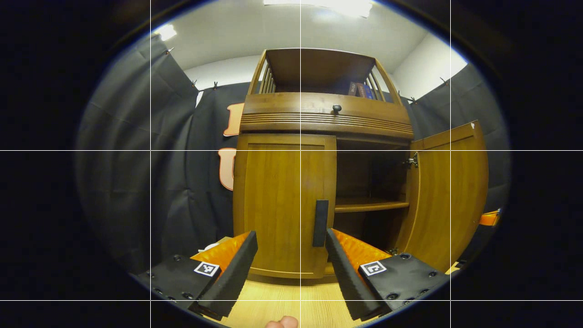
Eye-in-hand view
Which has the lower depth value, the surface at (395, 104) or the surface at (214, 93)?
The surface at (395, 104)
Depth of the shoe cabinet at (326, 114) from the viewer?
About 0.395 m
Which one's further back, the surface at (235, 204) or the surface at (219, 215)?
The surface at (219, 215)
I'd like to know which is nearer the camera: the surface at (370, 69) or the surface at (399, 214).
The surface at (399, 214)
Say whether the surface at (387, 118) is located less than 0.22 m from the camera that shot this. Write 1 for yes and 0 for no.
0
